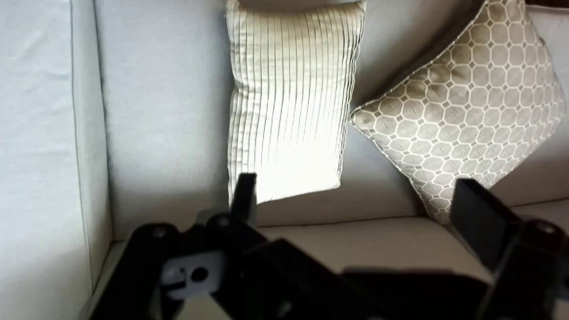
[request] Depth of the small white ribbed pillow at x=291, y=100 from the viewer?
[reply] 27.1 inches
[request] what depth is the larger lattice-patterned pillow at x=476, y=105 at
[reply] 31.8 inches
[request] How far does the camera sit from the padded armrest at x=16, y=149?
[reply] 24.9 inches
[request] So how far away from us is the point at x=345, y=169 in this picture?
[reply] 36.5 inches
